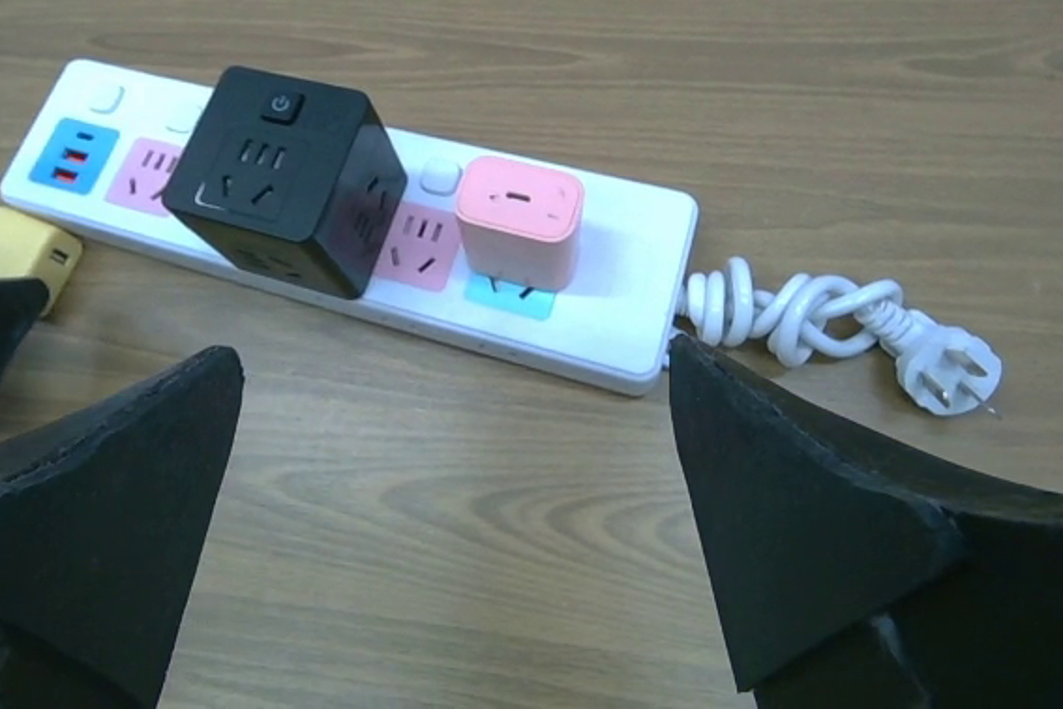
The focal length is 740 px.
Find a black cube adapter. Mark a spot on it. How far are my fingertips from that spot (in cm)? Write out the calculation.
Where the fingertips would meet: pixel (451, 360), depth ≈ 14.9 cm
Black cube adapter: pixel (289, 179), depth ≈ 24.4 cm
Ahead = object depth - fingertip depth = 24.4 - 14.9 = 9.5 cm
Right of the fingertips ≈ -5.7 cm
Down from the fingertips ≈ -4.7 cm
Straight-line distance = sqrt(ahead^2 + right^2 + down^2) = sqrt(9.5^2 + (-5.7)^2 + (-4.7)^2) = 12.0 cm
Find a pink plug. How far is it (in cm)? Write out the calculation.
Pixel: (518, 207)
Edge pixels: (456, 210), (576, 234)
Apparent span = sqrt((576 - 456)^2 + (234 - 210)^2) = 122 px
Real span ≈ 4.1 cm
Depth = focal length * real span / apparent span = 740 * 4.1 / 122 = 24.9 cm
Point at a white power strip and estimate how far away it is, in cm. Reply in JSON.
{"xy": [600, 332], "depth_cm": 27.2}
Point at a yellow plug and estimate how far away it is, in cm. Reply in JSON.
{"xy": [0, 241], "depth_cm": 32.5}
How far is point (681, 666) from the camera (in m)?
0.256
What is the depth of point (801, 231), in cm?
30.7
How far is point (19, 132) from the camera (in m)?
0.378
